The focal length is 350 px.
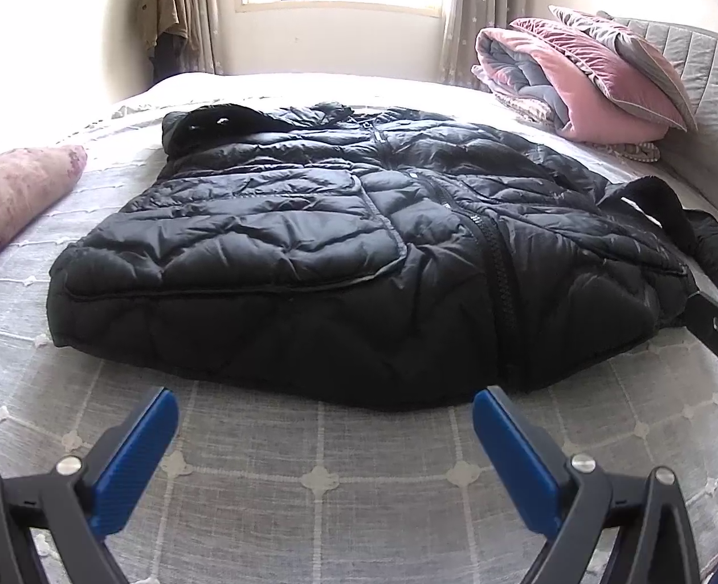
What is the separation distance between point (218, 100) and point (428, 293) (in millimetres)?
951

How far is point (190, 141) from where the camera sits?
15.70 inches

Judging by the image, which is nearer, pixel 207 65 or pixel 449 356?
pixel 449 356

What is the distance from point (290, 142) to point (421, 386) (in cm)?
33.8

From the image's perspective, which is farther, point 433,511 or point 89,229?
point 89,229

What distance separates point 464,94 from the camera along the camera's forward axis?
118.4 cm

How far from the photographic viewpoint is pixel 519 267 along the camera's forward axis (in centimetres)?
17.5

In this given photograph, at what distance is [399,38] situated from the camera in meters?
2.032

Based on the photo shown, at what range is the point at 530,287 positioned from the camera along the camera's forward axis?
0.568ft

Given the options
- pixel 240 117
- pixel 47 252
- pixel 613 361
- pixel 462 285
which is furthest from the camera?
pixel 240 117

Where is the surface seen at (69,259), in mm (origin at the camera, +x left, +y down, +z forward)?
(179, -21, 164)

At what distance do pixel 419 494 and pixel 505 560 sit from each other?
2.23 inches

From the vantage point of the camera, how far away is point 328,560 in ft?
0.380

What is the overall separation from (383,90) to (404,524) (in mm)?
1169

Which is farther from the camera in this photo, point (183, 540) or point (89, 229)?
point (89, 229)

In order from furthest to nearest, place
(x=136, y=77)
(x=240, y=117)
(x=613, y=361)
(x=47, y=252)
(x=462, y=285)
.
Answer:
(x=136, y=77), (x=240, y=117), (x=47, y=252), (x=613, y=361), (x=462, y=285)

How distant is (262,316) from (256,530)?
0.334 feet

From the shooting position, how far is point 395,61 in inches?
84.43

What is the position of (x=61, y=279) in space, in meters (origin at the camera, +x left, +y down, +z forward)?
(0.180, -0.008, 0.158)

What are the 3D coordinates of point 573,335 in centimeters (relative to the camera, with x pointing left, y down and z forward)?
(-12.4, 2.5, 17.4)

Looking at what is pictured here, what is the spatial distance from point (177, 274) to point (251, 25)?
8.580ft

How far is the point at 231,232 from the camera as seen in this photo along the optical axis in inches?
7.44

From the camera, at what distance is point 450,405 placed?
18.3 centimetres
